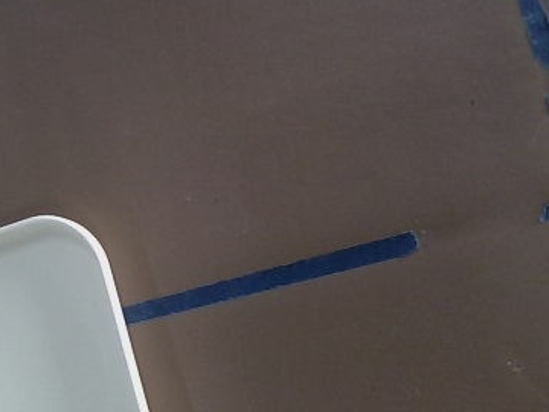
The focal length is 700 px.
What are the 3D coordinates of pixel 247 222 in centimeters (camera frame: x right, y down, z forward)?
(-1.3, 0.8, 34.3)

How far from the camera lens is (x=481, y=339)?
0.32m

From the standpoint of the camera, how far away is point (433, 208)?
0.32m

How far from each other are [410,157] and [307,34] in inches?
2.96

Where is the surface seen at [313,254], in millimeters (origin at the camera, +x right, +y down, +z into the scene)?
(18, 23, 336)

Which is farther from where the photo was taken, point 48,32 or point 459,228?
point 48,32

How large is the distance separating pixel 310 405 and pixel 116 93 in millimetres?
182

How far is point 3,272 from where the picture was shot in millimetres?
371

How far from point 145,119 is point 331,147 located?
0.10m

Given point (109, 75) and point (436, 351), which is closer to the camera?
point (436, 351)

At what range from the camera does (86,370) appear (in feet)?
1.19

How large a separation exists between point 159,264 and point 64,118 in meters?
0.09

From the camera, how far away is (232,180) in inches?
13.55

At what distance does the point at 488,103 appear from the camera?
0.32 metres

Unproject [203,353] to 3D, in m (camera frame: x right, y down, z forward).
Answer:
(-0.035, 0.073, 0.349)

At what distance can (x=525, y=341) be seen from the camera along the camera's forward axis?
317 mm

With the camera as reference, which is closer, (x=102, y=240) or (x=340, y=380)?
(x=340, y=380)

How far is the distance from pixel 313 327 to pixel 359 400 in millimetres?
40

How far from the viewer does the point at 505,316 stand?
31.8cm

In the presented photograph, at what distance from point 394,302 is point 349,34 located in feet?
0.41

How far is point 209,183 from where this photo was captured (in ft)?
1.14
